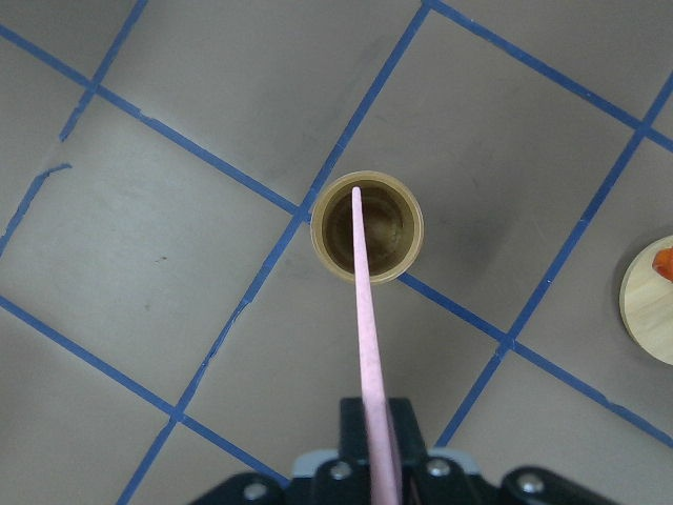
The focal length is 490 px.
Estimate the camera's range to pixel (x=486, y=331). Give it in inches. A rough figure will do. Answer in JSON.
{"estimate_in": 19}
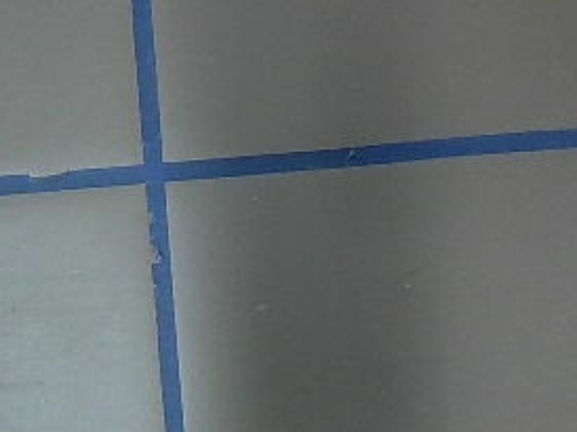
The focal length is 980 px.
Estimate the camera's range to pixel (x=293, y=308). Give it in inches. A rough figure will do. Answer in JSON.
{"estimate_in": 20}
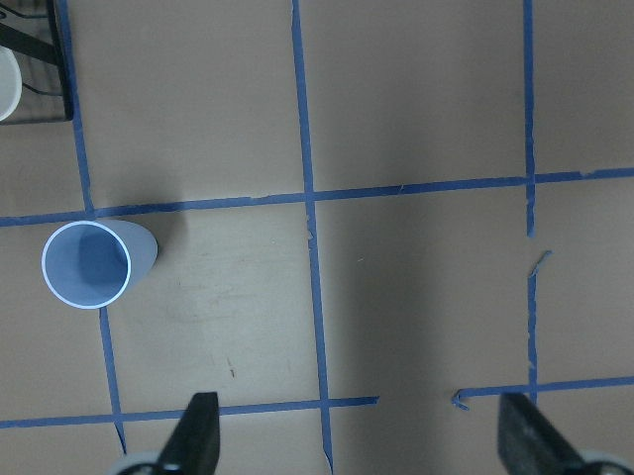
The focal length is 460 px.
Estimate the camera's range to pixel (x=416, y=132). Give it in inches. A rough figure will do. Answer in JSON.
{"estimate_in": 19}
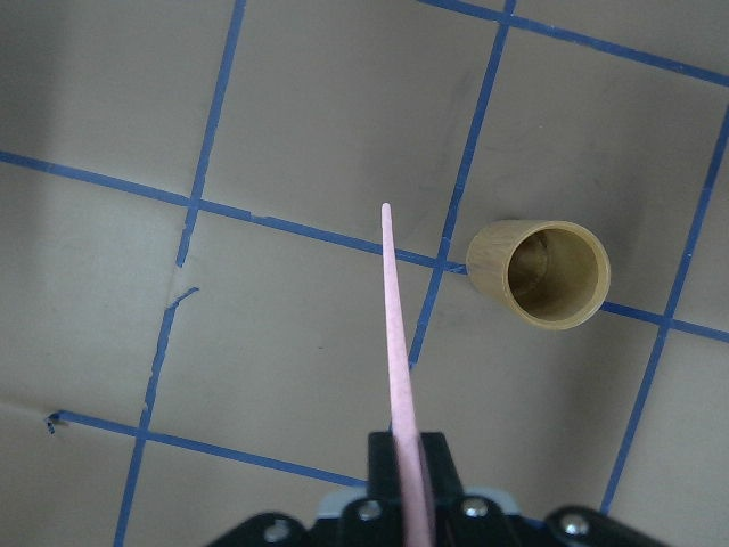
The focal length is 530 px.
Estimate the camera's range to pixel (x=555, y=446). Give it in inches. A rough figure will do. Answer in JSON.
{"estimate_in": 21}
